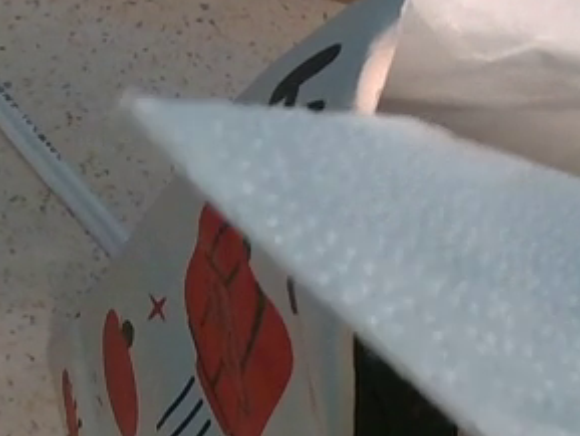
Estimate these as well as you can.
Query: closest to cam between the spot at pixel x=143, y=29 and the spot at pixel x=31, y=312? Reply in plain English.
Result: The spot at pixel x=31, y=312 is the nearer one.
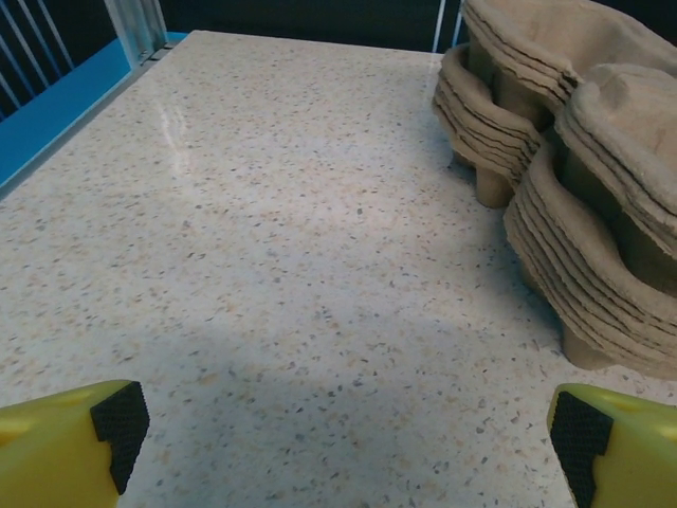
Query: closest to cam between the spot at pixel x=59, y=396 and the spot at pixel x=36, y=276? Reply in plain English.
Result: The spot at pixel x=59, y=396 is the nearer one.
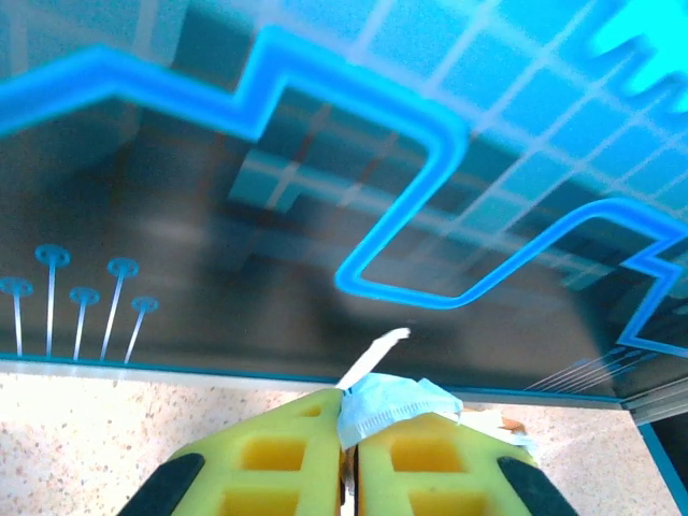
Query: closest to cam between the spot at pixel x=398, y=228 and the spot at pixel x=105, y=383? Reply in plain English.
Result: The spot at pixel x=398, y=228 is the nearer one.
